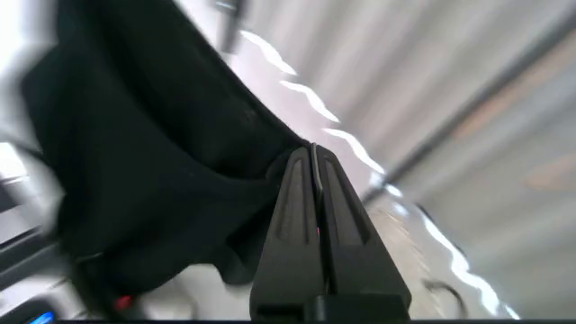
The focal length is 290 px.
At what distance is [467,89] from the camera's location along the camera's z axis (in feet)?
3.884

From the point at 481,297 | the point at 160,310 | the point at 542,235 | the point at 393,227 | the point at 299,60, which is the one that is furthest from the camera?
the point at 299,60

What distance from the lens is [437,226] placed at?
153.5 cm

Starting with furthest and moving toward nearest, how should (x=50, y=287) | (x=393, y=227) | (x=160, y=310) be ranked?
(x=393, y=227), (x=160, y=310), (x=50, y=287)

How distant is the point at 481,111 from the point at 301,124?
85.9cm

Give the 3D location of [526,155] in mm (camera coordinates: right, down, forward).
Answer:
(943, -20, 1109)

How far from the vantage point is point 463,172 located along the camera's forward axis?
1.269 metres

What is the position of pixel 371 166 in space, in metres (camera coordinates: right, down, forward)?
(0.497, 0.036, 1.661)

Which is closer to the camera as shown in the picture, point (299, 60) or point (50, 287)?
point (50, 287)

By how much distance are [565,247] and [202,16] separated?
87.92 inches

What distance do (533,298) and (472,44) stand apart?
1.176 metres

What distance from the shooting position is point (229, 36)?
6.117ft

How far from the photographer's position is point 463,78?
118.6cm

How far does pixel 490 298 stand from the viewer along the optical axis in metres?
1.427

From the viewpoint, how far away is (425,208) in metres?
1.570

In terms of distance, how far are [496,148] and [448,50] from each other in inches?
17.38

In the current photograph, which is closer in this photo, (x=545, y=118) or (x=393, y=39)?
(x=545, y=118)

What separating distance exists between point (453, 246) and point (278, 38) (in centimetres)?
159.4

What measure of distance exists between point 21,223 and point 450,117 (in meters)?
1.426

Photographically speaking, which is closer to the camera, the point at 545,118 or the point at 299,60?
the point at 545,118

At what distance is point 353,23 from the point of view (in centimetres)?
146.1

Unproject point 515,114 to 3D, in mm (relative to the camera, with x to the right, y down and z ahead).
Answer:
(875, -173, 1082)

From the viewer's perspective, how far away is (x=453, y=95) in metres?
1.234
